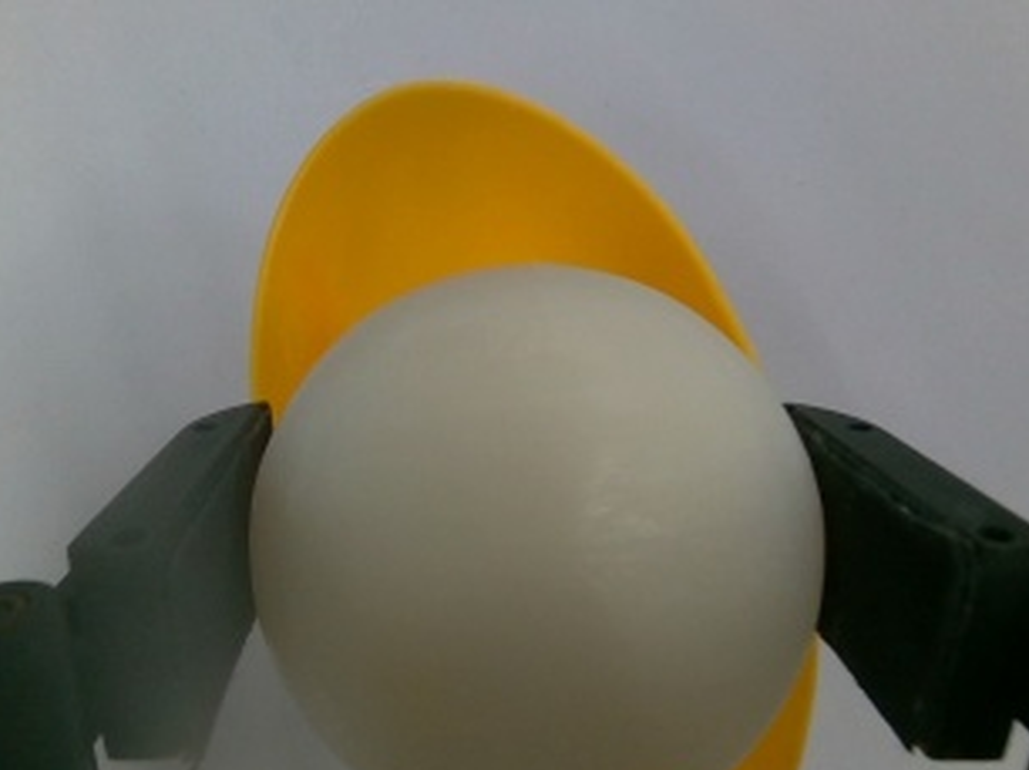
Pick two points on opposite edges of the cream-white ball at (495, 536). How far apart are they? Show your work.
Real span ≈ 6.3 cm
Opposite edges: (253, 536), (822, 536)
Span in the image = 822 - 253 = 569 px
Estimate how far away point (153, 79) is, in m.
0.173
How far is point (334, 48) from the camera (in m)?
0.173
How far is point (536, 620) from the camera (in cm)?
7.0
